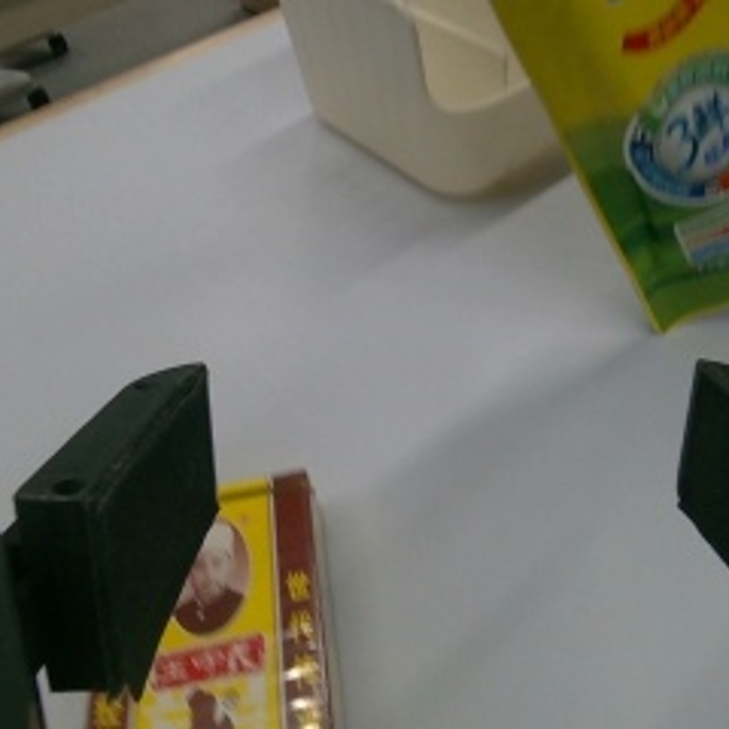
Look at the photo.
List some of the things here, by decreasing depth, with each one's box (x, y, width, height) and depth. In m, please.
- beige plastic bin: [279, 0, 286, 194]; 0.312 m
- yellow red box: [88, 471, 252, 258]; 0.162 m

